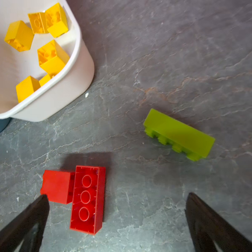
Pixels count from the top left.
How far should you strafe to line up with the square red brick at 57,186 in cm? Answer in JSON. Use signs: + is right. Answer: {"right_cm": -7}
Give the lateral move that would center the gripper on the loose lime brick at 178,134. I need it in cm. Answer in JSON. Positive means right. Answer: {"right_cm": 6}
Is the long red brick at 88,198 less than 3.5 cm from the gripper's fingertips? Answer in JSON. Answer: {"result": false}
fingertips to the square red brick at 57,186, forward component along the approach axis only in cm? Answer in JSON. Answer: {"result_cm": 6}
